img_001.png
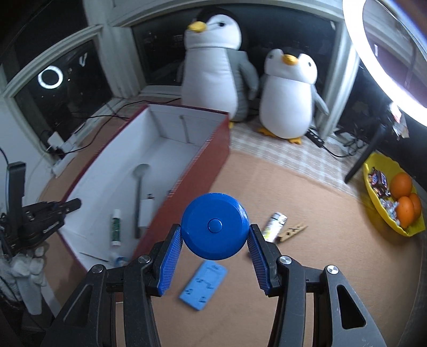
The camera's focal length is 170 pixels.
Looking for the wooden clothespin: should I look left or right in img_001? right
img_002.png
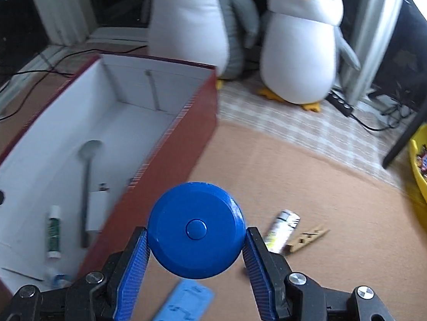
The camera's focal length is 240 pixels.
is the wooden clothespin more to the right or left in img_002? right
